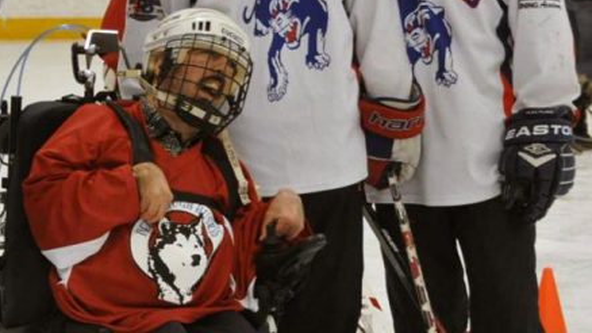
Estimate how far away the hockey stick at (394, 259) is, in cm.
598.8
